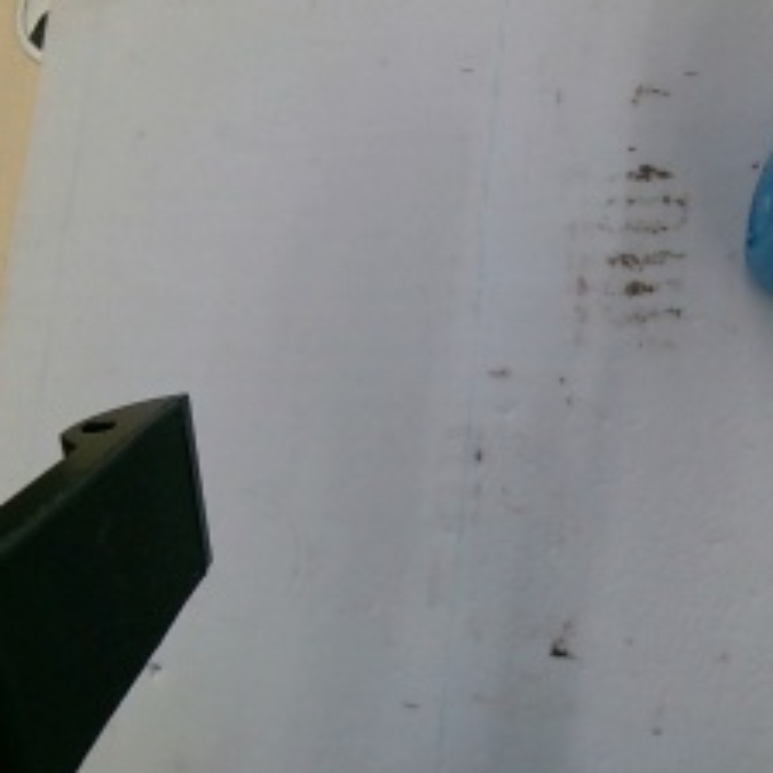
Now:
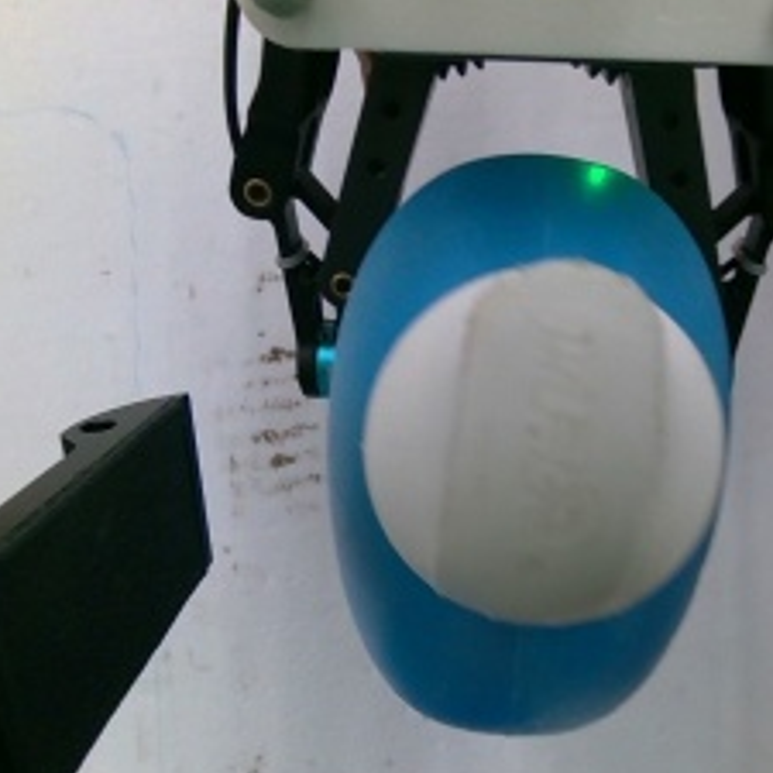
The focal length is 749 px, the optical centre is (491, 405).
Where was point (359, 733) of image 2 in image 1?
[691, 616]
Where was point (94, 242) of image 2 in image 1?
[459, 37]
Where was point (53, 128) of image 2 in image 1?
out of view
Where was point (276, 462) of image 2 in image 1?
[632, 289]
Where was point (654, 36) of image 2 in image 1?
moved
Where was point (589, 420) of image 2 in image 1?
moved
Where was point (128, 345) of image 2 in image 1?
[481, 146]
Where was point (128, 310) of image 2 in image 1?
[486, 110]
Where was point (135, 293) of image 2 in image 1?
[496, 93]
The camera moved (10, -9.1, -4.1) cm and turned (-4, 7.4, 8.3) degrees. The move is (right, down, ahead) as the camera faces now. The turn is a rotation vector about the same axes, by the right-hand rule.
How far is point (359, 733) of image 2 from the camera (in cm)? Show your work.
Same point in image 1: (691, 616)
Lens distortion: small
Without the rotation = (691, 616) rotated by (4, -7.4, -8.3) degrees = (611, 533)
Disparity in x = 611 - 359 = 252 px
Pixels from centre = 611 - 491 = 120 px
Depth = (focal length × move right - pixels from centre × move ahead) / disparity = (749 × 10 - 120 × (-4.1)) / 252 = (7490 - (-492)) / 252 = 7982 / 252 = 31.7 cm
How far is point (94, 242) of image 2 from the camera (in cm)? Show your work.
Same point in image 1: (459, 37)
Lens distortion: small
Without the rotation = (459, 37) rotated by (4, -7.4, -8.3) degrees = (298, -22)
Disparity in y = -22 - 242 = -264 px
Pixels from centre = -22 - 405 = -427 px
Depth = (focal length × move down - pixels from centre × move ahead) / disparity = (749 × (-9.1) - (-427) × (-4.1)) / (-264) = (-6815.9 - 1750.7) / (-264) = -8566.6 / (-264) = 32.4 cm
